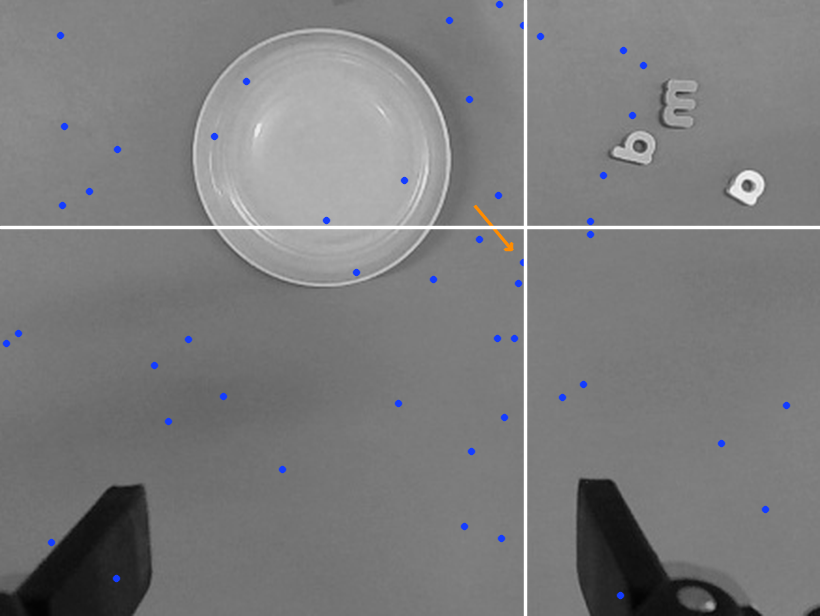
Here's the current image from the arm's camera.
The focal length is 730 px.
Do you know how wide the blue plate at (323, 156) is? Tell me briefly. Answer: It's about 19.7 cm across.
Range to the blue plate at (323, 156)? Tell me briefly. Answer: It's 57.4 cm away.
